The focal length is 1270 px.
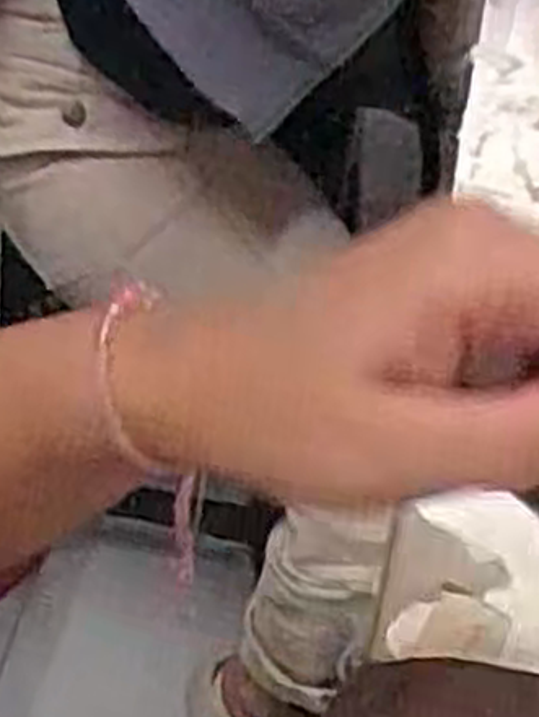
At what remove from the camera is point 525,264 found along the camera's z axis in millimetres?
261

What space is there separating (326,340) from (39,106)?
25.57 inches

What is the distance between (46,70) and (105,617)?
0.621 metres

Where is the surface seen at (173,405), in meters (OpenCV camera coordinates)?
(-0.022, 0.011, 0.290)

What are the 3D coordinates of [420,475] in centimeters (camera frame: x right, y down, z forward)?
(3.2, 2.5, 27.0)

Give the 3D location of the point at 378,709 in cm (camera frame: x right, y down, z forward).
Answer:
(3.0, 9.8, 35.2)

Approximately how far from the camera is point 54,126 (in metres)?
0.862

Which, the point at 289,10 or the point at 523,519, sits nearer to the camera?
the point at 523,519

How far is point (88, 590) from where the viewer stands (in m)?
1.279

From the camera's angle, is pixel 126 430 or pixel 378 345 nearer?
pixel 378 345

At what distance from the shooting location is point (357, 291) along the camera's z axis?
0.267 metres

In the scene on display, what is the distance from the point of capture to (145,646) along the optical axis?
4.185 feet

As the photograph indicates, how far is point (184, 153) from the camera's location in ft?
2.785

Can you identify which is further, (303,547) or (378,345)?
(303,547)

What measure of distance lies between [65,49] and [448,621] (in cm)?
57.2

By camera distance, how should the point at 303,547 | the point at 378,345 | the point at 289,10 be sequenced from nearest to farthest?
1. the point at 378,345
2. the point at 289,10
3. the point at 303,547

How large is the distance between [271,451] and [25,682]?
110.4 cm

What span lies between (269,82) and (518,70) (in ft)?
0.638

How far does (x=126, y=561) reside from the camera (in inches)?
49.52

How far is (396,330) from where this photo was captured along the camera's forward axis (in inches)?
10.41

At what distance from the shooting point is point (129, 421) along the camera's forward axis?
300 mm

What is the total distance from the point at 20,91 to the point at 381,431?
67.1 centimetres

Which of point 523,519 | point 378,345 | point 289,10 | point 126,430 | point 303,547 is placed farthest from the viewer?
point 303,547
